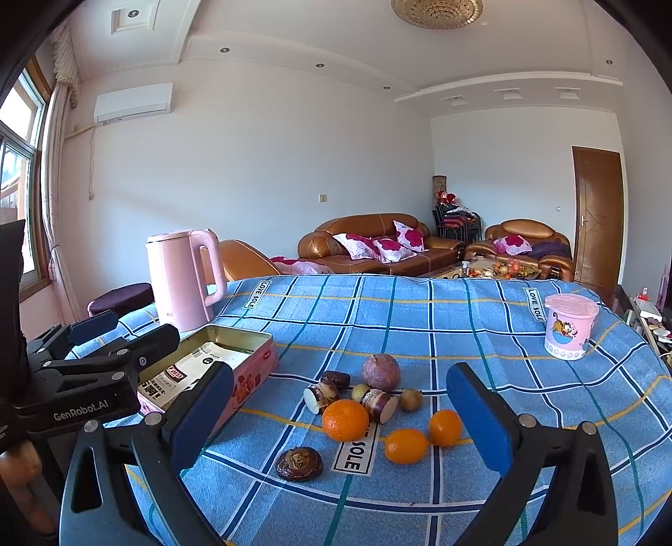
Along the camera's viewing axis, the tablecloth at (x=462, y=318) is 43.8 centimetres out.
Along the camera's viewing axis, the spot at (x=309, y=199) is 279.7 centimetres out.
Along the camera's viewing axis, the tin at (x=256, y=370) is 31.8 centimetres out.
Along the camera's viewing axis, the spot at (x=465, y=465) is 17.4 centimetres out.
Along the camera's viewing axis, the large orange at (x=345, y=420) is 22.3 centimetres out.
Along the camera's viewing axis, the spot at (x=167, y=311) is 47.4 centimetres out.
